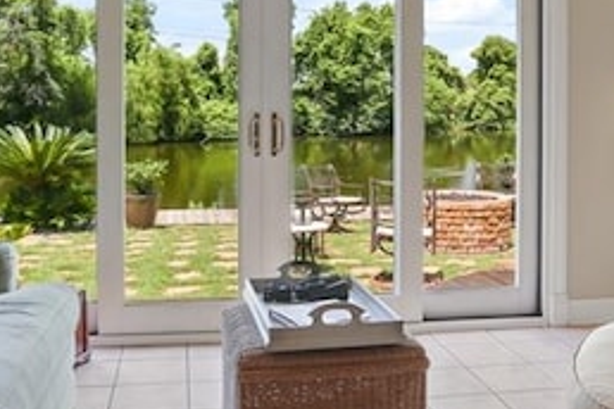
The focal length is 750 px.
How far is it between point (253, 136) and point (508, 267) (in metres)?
1.62

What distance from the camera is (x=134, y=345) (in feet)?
12.7

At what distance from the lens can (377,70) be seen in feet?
12.8

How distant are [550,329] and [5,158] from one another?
3010mm

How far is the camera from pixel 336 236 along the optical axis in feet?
13.2

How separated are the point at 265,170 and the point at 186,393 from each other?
118 cm

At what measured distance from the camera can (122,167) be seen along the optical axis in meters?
3.76

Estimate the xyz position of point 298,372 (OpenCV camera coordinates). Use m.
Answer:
(-0.03, 0.48, 2.25)

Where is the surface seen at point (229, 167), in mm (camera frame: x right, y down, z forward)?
(-402, -201, 3858)

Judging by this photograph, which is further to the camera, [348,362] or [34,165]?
[34,165]

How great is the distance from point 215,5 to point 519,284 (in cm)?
227

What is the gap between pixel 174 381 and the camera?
3382 millimetres

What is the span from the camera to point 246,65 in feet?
12.3

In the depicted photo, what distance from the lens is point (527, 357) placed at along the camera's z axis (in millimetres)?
3709

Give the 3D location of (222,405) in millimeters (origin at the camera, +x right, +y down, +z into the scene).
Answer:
(-315, 729, 2867)

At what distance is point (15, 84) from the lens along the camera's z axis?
369 cm

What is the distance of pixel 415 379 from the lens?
2.33 metres

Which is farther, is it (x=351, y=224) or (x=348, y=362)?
(x=351, y=224)

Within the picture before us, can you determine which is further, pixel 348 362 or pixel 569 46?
pixel 569 46

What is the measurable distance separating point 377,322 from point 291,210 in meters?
1.69

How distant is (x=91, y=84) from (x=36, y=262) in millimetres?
958
